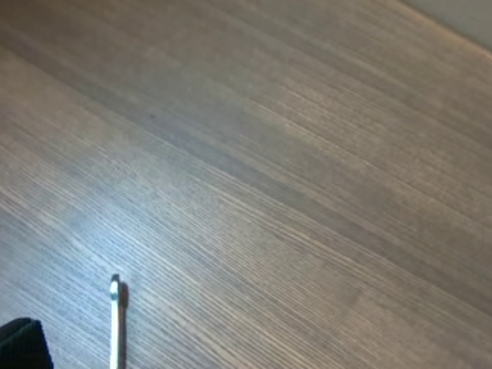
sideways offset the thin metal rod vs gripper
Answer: left: 0.120 m
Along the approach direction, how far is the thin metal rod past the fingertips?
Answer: approx. 0.206 m
